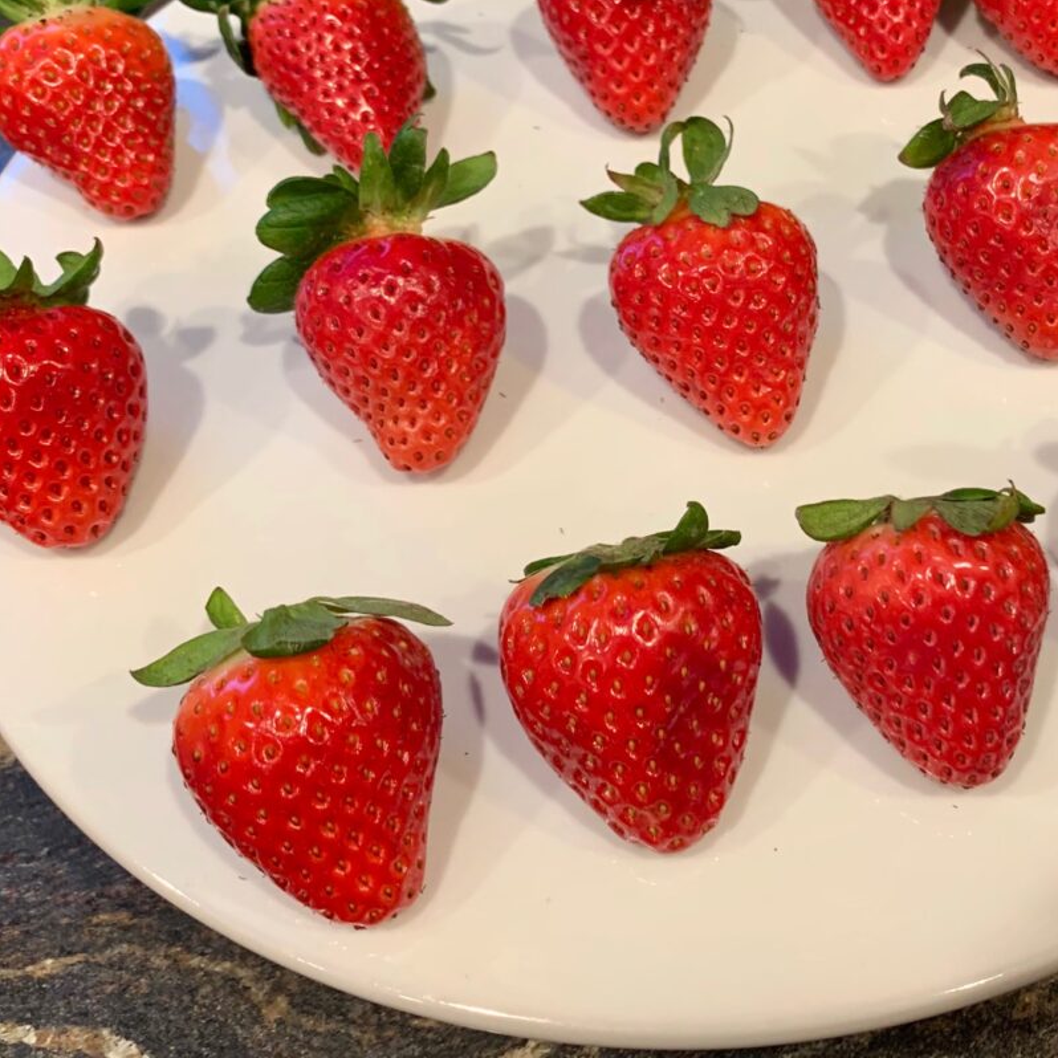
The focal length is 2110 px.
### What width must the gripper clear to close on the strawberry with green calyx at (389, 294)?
38 millimetres

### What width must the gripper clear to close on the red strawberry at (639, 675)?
35 millimetres

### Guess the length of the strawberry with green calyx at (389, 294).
53 millimetres

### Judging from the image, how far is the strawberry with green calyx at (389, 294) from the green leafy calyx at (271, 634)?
62 millimetres

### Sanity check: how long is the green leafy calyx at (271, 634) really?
44 millimetres

